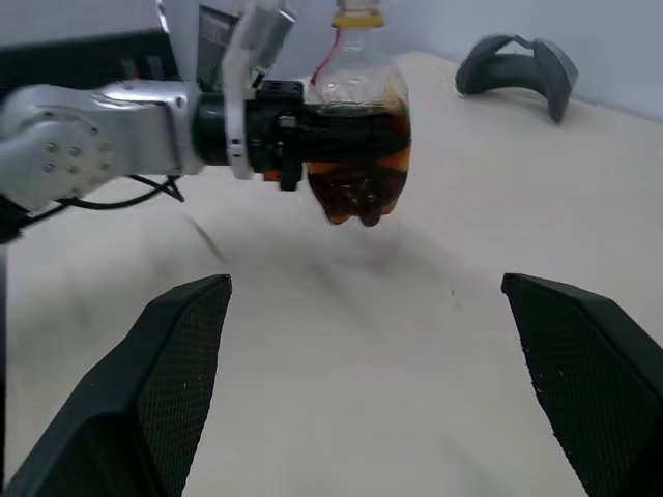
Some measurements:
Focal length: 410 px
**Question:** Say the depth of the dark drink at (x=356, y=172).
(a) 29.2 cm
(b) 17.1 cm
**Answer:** a

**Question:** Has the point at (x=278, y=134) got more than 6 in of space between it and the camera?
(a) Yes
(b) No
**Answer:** a

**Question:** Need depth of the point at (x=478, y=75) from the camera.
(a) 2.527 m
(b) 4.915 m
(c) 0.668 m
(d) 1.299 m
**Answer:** c

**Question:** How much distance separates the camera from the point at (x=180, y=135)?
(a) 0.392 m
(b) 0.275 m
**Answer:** b

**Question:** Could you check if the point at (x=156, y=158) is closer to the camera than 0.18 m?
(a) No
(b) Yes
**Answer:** a

